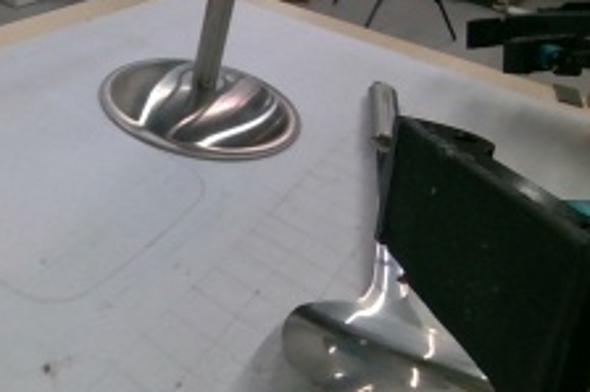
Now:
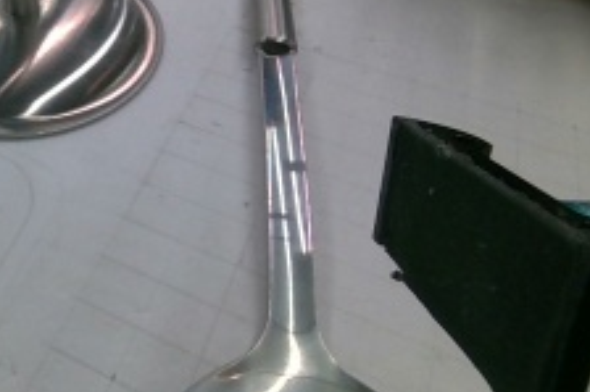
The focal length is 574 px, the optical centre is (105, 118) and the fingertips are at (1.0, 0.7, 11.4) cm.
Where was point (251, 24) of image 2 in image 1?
[368, 130]
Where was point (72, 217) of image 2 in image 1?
[230, 205]
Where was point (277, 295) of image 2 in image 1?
[380, 271]
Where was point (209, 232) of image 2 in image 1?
[329, 235]
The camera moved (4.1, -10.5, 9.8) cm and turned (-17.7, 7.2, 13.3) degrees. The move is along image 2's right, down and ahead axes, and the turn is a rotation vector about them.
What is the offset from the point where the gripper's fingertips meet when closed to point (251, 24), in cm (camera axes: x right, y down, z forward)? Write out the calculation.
In image 1: (368, 130)
Lens distortion: small
With the camera's turn undone = (368, 130) rotated by (17.7, -7.2, -13.3) degrees = (272, -101)
Disparity in y = -101 - 24 = -125 px
Pixels from centre = -101 - 118 = -219 px
Depth = (focal length · move down - pixels from centre · move ahead) / disparity = (574 · (-10.5) - (-219) · 9.8) / (-125) = (-6027 - (-2146.2)) / (-125) = -3880.8 / (-125) = 31.0 cm
Right of the camera = (x - centre x) · depth / focal length = (251 - 105) · 31.0 / 574 = 7.9 cm
Down from the camera = (y - centre y) · depth / focal length = (24 - 118) · 31.0 / 574 = -5.1 cm
From the fingertips = (right, down, depth) - fingertips = (7.9, -5.1, 31.0) - (1.0, 0.7, 11.4) = (6.9, -5.8, 19.6) cm
Between the fingers? no
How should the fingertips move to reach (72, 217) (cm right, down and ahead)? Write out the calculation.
In image 1: (230, 205)
Lens distortion: small
With the camera's turn undone = (230, 205) rotated by (17.7, -7.2, -13.3) degrees = (153, 5)
Disparity in y = 5 - 217 = -212 px
Pixels from centre = 5 - 118 = -113 px
Depth = (focal length · move down - pixels from centre · move ahead) / disparity = (574 · (-10.5) - (-113) · 9.8) / (-212) = (-6027 - (-1107.4)) / (-212) = -4919.6 / (-212) = 23.2 cm
Right of the camera = (x - centre x) · depth / focal length = (72 - 105) · 23.2 / 574 = -1.3 cm
Down from the camera = (y - centre y) · depth / focal length = (217 - 118) · 23.2 / 574 = 4.0 cm
From the fingertips = (right, down, depth) - fingertips = (-1.3, 4.0, 23.2) - (1.0, 0.7, 11.4) = (-2.3, 3.3, 11.8) cm
Between the fingers? no
